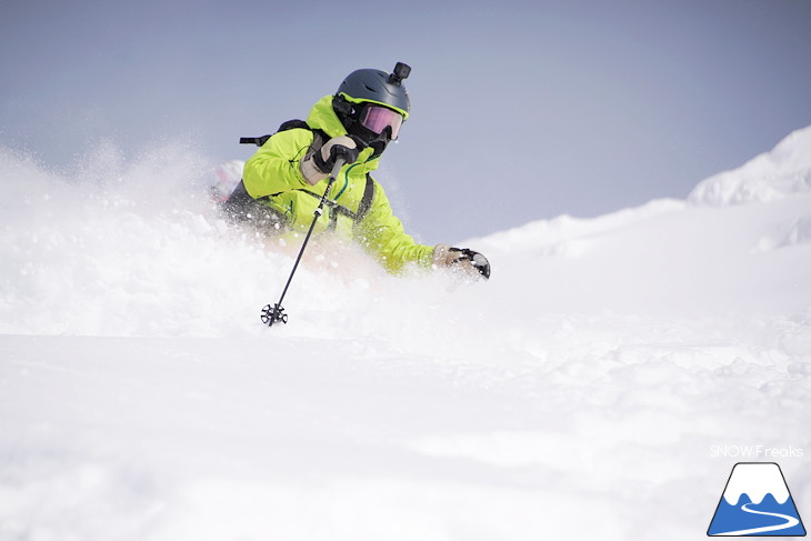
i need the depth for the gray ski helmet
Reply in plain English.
In camera coordinates, the gray ski helmet has a depth of 2.32 m.

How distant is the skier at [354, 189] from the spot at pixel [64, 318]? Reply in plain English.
The segment joining the spot at pixel [64, 318] and the skier at [354, 189] has a length of 1.22 m.

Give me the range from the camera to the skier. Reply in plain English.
The estimated depth of the skier from the camera is 2.42 m.

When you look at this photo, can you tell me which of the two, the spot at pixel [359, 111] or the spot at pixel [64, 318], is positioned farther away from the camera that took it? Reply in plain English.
Of the spot at pixel [359, 111] and the spot at pixel [64, 318], the more remote from the camera is the spot at pixel [359, 111].

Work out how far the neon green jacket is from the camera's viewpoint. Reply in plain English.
The distance from the camera to the neon green jacket is 2.40 m.

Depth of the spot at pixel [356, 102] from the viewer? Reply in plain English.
From the lens, the spot at pixel [356, 102] is about 2.31 m away.

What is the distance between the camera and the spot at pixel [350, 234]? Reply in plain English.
The distance between the camera and the spot at pixel [350, 234] comes out to 2.45 m.

